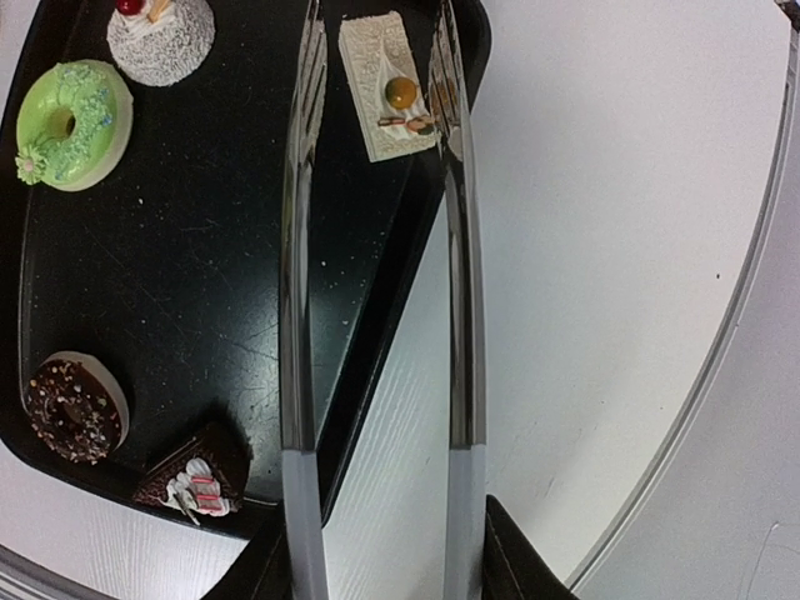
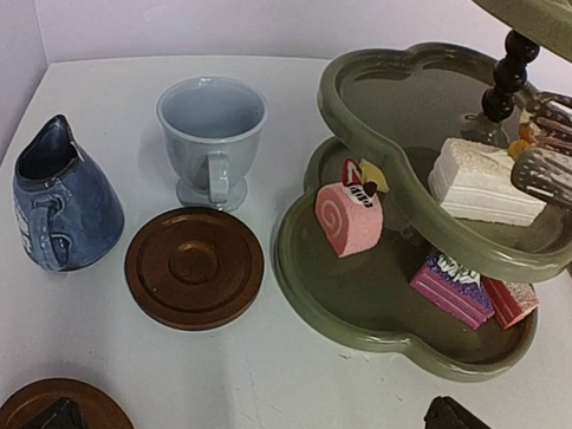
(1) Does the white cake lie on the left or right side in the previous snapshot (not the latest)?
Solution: Left
